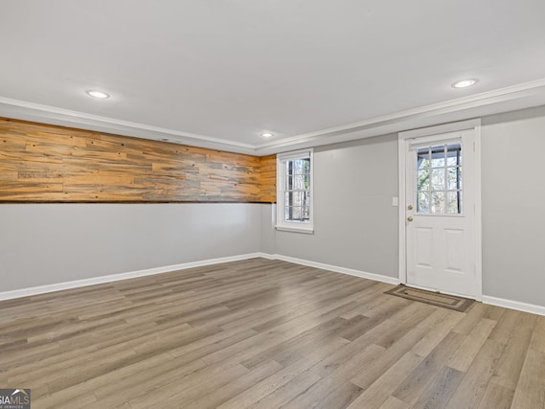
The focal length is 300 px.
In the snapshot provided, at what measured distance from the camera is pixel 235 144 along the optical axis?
5.55 metres

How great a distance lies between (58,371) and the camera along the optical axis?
2.13 metres

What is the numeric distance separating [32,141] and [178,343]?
3356mm

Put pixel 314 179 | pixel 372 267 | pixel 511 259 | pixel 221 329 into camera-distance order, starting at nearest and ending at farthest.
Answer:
pixel 221 329, pixel 511 259, pixel 372 267, pixel 314 179

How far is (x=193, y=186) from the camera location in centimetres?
552

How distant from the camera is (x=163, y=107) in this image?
3.66m

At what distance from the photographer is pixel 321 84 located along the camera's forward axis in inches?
116

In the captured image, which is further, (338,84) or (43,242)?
(43,242)

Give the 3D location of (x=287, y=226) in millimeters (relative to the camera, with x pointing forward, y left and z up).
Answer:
(6122, -320, -453)

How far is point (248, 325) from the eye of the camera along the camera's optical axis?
292cm

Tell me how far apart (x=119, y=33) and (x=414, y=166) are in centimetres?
386

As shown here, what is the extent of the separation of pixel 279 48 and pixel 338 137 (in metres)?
2.67

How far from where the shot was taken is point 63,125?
13.4ft

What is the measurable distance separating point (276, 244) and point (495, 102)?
4399 millimetres

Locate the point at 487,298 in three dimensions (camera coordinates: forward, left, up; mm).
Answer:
(3538, -2585, -1129)

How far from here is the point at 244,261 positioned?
5.98m

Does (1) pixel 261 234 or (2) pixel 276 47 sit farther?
(1) pixel 261 234

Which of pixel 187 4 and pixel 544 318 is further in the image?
pixel 544 318

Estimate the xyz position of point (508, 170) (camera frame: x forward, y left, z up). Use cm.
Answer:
(340, -273, 40)

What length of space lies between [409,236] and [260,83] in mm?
3001

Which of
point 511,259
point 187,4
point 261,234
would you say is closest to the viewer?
point 187,4

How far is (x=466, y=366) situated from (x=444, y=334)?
534 millimetres

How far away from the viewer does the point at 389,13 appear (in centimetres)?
184
